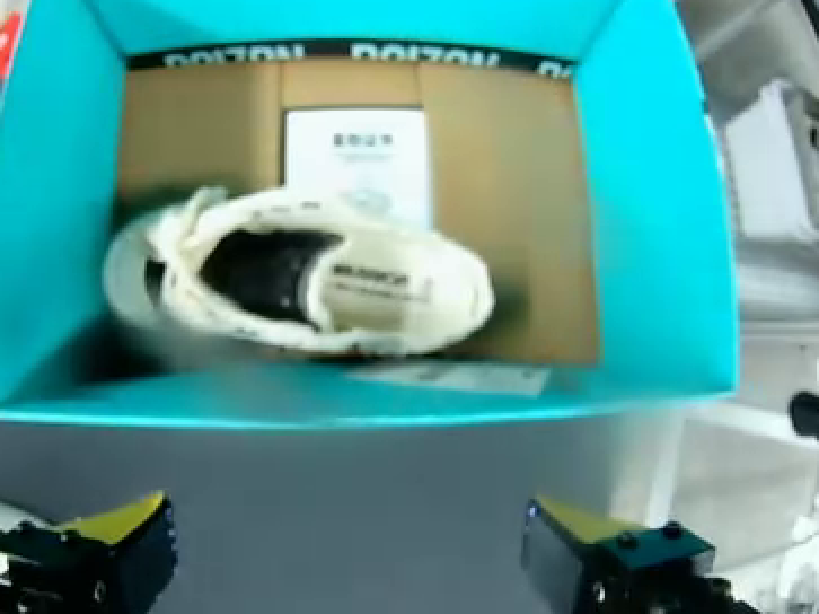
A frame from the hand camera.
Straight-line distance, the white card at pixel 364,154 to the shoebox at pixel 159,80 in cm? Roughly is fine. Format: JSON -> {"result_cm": 19}
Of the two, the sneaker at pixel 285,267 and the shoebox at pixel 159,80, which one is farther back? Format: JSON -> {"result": "shoebox"}
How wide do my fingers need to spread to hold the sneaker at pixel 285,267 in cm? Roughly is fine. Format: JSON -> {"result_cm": 8}
